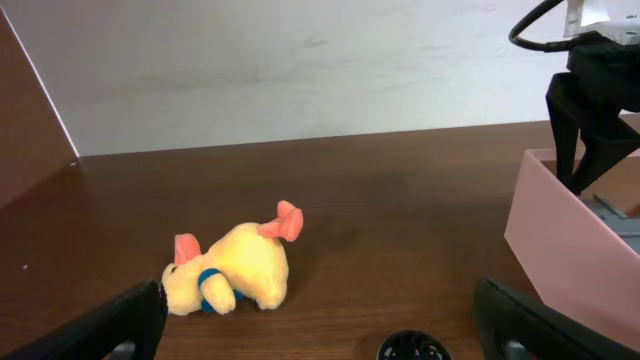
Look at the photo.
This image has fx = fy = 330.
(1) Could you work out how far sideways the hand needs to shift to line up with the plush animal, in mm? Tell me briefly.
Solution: About 69 millimeters to the left.
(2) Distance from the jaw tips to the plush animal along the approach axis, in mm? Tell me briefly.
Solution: Roughly 149 millimeters ahead of the tips.
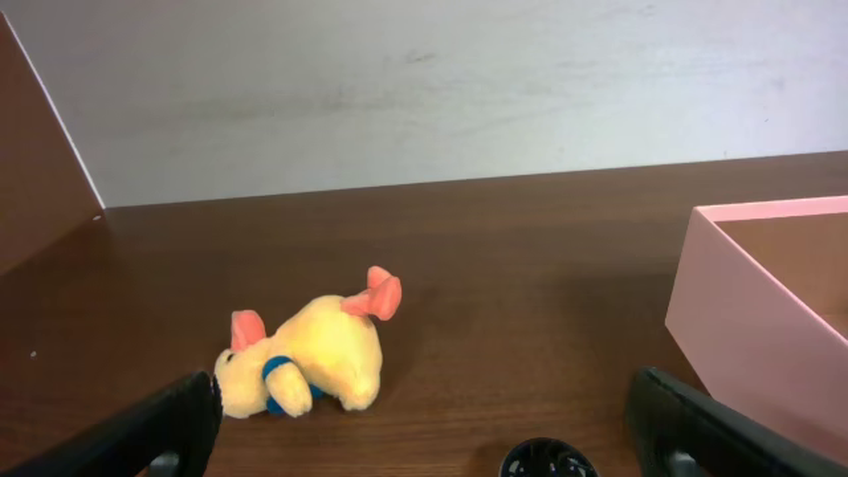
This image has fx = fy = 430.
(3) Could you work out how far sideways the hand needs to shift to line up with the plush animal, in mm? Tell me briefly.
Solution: About 69 millimeters to the left.
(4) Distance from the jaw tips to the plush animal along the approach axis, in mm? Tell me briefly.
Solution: Roughly 149 millimeters ahead of the tips.
